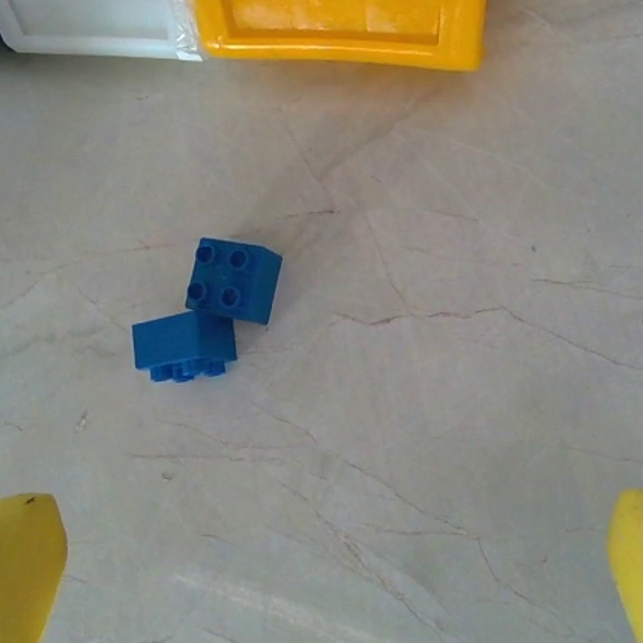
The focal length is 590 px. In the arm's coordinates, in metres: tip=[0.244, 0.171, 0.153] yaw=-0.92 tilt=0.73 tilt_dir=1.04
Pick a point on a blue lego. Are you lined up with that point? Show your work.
Blue lego: pixel (179, 347)
Going straight down, the gripper lands at: (454, 462)
Gap right in the picture ≈ -0.102 m
Gap up in the picture ≈ 0.046 m
Picture right, in the arm's axes = (cos(yaw), sin(yaw)) = (cos(-0.92), sin(-0.92)) = (0.606, -0.796)
Picture up, in the arm's axes = (-sin(yaw), cos(yaw)) = (0.796, 0.606)
Move = gap right · picture right + gap up · picture up = -0.102 · (0.606, -0.796) + 0.046 · (0.796, 0.606) = (-0.025, 0.109) m
Goal = tip + move = (0.244, 0.171) + (-0.025, 0.109) = (0.219, 0.280) m
Length of the move = √((-0.025)² + 0.109²) = 0.112 m
Lined up (within 0.02 m)? 0.112 ≥ 0.02, so no
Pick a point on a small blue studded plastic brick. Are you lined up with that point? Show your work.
Small blue studded plastic brick: pixel (233, 283)
Going straight down, the gripper lands at: (454, 462)
Gap right in the picture ≈ -0.083 m
Gap up in the picture ≈ 0.074 m
Picture right, in the arm's axes = (cos(yaw), sin(yaw)) = (cos(-0.92), sin(-0.92)) = (0.606, -0.796)
Picture up, in the arm's axes = (-sin(yaw), cos(yaw)) = (0.796, 0.606)
Move = gap right · picture right + gap up · picture up = -0.083 · (0.606, -0.796) + 0.074 · (0.796, 0.606) = (0.009, 0.111) m
Goal = tip + move = (0.244, 0.171) + (0.009, 0.111) = (0.253, 0.282) m
Length of the move = √(0.009² + 0.111²) = 0.111 m
Lined up (within 0.02 m)? 0.111 ≥ 0.02, so no
